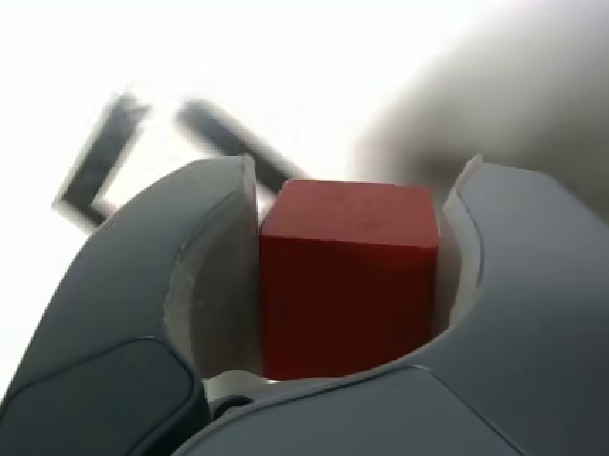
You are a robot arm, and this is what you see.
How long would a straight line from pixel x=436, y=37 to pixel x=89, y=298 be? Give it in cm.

17.9 cm

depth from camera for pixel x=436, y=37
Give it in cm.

21.5 cm

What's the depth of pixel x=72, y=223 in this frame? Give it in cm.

28.3 cm

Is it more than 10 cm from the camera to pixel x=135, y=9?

yep

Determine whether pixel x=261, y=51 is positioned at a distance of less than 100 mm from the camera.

nope

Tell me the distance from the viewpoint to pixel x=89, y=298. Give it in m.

0.081 m

